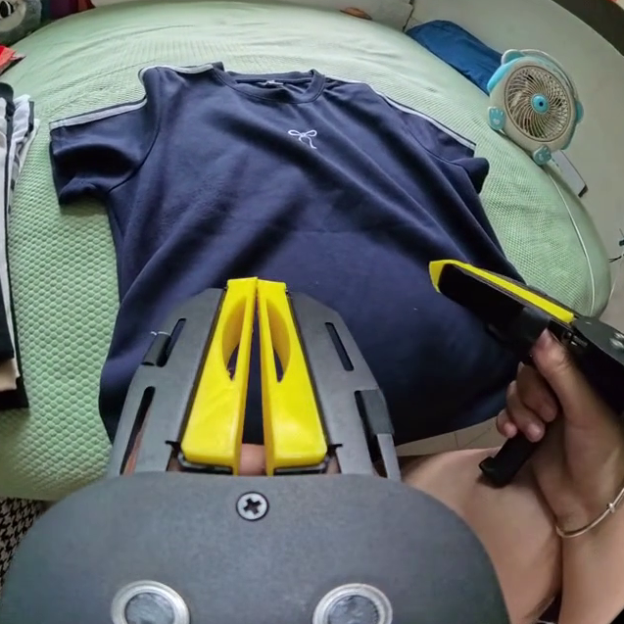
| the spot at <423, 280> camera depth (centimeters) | 32 |
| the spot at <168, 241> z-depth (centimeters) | 24 |
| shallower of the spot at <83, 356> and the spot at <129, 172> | spot at <83, 356> |
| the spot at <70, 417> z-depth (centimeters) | 18 |
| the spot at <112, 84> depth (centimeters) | 31 |
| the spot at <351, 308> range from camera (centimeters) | 29 |
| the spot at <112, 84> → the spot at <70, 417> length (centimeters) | 56 |
